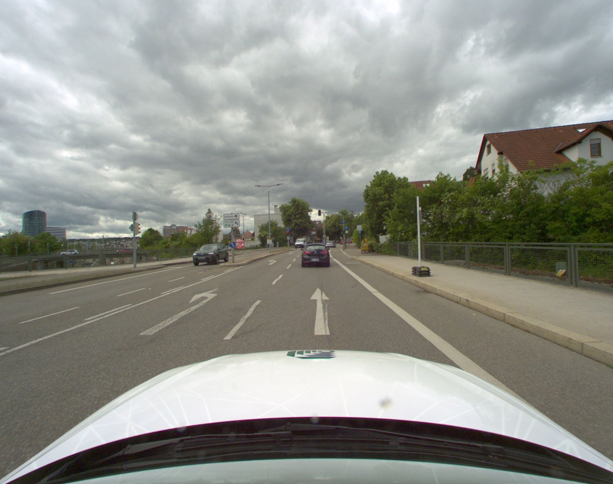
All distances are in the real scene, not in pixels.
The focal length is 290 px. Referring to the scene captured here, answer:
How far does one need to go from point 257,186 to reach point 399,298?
100ft

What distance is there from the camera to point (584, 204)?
15543 mm

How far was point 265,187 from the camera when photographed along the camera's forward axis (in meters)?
36.0

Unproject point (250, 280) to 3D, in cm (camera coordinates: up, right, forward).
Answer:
(-157, -231, 1209)

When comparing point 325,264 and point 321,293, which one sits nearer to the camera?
point 321,293

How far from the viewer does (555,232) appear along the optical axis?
16.3 metres

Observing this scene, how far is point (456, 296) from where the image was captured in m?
7.28

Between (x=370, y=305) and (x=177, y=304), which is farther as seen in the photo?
(x=177, y=304)

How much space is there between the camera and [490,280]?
8928 millimetres

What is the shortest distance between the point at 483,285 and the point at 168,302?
8702 mm

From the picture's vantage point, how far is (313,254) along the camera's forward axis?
55.4ft

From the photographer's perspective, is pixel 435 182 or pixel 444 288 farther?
pixel 435 182

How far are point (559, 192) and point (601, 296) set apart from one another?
13.7 metres

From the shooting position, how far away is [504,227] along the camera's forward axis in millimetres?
17611

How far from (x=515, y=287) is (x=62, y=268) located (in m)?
27.9

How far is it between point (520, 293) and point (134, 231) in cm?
2163

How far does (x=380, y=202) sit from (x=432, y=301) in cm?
2033

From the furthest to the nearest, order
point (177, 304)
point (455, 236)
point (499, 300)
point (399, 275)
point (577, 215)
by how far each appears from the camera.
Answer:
point (455, 236), point (577, 215), point (399, 275), point (177, 304), point (499, 300)

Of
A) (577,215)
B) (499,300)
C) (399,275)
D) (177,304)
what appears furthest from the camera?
(577,215)

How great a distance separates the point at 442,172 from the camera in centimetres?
2126

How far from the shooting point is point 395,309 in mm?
6453

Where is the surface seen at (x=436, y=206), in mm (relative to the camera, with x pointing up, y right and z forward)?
(2442, 9011, 20242)

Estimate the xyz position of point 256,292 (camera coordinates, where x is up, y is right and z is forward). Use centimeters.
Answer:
(-153, -153, 898)
